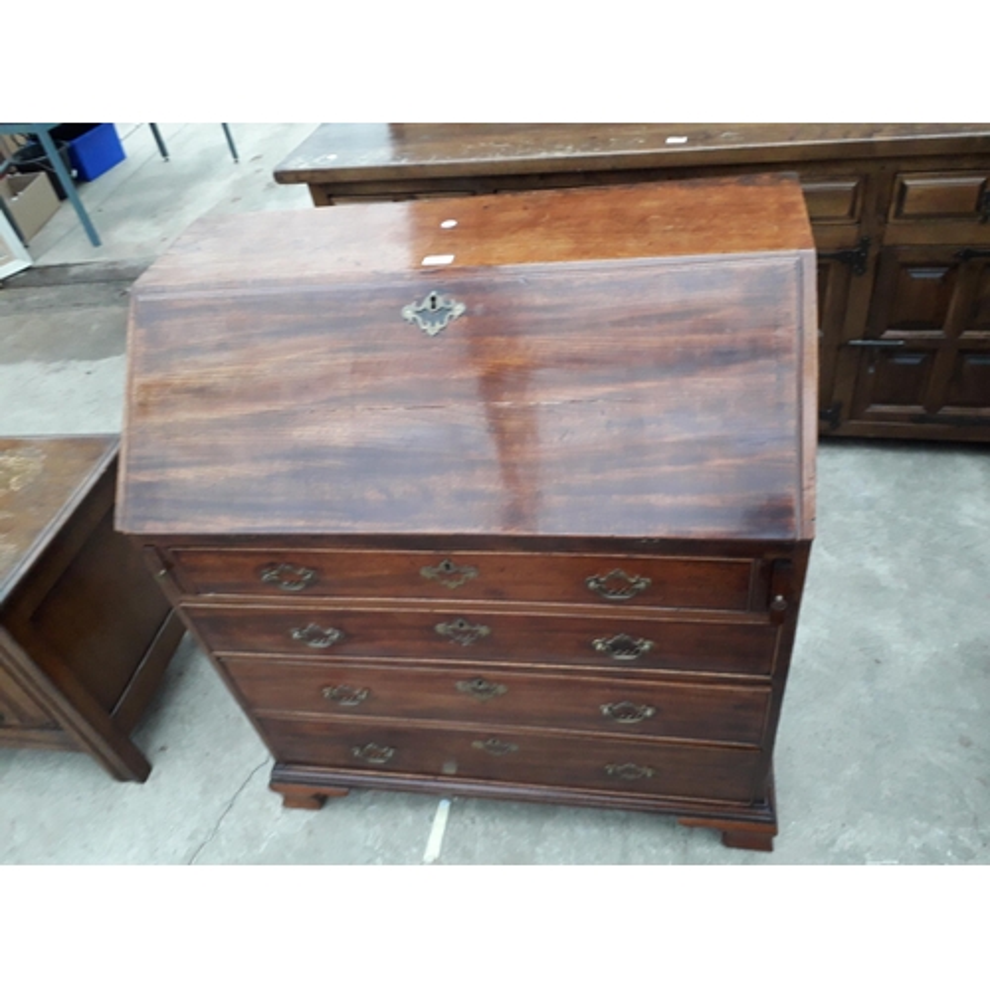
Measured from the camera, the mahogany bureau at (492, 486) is 4.5 feet away.
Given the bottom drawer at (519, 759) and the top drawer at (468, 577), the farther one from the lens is the bottom drawer.
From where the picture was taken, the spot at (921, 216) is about 6.9 feet away.
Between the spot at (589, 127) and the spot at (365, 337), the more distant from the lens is the spot at (589, 127).
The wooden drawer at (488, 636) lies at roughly 5.0 feet from the camera.
